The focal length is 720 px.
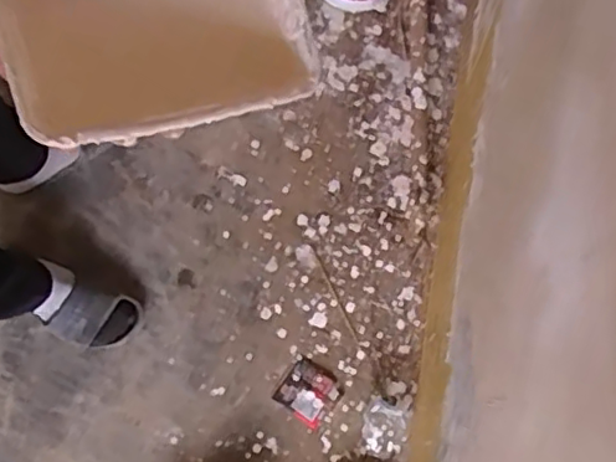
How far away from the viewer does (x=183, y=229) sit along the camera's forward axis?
48.82 inches

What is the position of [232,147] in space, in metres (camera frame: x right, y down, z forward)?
(-0.133, -0.148, 1.265)

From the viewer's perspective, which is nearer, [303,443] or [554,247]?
[554,247]

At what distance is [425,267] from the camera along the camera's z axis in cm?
124.0

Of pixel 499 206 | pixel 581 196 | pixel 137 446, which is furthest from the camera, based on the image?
pixel 137 446

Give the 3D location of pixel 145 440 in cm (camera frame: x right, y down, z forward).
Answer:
(-26.8, 34.7, 118.7)

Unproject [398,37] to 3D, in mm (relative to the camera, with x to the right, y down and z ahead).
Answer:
(162, -347, 1286)

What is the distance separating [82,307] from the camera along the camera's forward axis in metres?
1.153

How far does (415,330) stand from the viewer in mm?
1221

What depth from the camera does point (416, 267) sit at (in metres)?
1.242

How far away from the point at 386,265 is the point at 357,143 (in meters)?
0.223

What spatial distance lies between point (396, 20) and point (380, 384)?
0.645m

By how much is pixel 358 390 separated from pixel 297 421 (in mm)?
114

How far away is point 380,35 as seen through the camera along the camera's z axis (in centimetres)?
129.3

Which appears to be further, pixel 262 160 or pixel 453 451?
pixel 262 160

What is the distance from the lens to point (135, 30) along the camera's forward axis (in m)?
0.486

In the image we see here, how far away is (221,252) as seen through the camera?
1.242 metres

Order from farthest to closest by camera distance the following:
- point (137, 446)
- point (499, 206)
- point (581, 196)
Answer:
point (137, 446), point (499, 206), point (581, 196)

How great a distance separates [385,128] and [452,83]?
143mm

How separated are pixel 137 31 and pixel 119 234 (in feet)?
2.582

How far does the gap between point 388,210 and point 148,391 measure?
51.2 centimetres

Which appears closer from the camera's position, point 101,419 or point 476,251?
point 476,251

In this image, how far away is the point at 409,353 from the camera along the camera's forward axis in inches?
47.87
